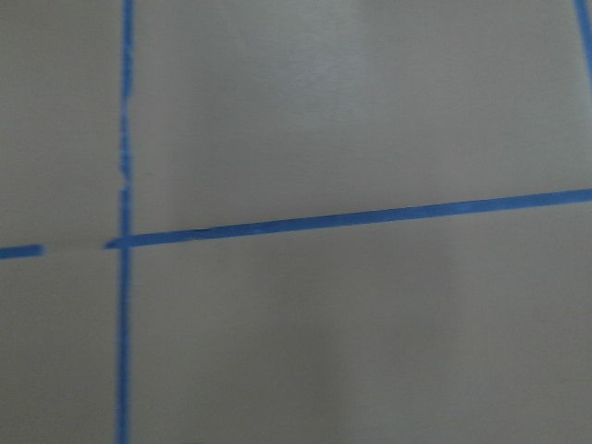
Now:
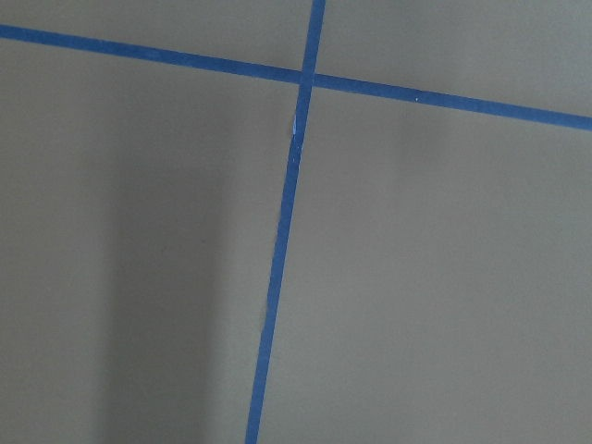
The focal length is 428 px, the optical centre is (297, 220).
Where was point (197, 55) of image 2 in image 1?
[512, 196]
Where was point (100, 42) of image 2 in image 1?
[419, 209]
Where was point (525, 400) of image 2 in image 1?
out of view
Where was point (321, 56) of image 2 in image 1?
out of view
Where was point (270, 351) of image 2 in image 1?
out of view
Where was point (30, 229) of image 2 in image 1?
[399, 408]
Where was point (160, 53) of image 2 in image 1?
[477, 204]
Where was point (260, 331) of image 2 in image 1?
out of view
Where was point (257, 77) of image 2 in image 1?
[574, 201]
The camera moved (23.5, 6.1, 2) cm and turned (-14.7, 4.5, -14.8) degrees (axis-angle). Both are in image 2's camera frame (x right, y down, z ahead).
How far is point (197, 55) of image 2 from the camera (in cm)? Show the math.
Same point in image 1: (512, 196)
Lens distortion: small
With the camera's turn undone = (512, 196) rotated by (14.7, -4.5, 14.8) degrees = (491, 139)
Shift in x = 491 − 197 = 294 px
Pixels from centre = 491 − 297 = 194 px
Depth = (focal length × move right − pixels from centre × move ahead) ÷ shift = (428 × 23.5 − 194 × 2) ÷ 294 = (10058 − 388) ÷ 294 = 9670 ÷ 294 = 32.9 cm
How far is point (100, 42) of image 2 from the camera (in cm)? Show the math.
Same point in image 1: (419, 209)
Lens distortion: small
With the camera's turn undone = (419, 209) rotated by (14.7, -4.5, 14.8) degrees = (400, 127)
Shift in x = 400 − 100 = 300 px
Pixels from centre = 400 − 297 = 103 px
Depth = (focal length × move right − pixels from centre × move ahead) ÷ shift = (428 × 23.5 − 103 × 2) ÷ 300 = (10058 − 206) ÷ 300 = 9852 ÷ 300 = 32.8 cm
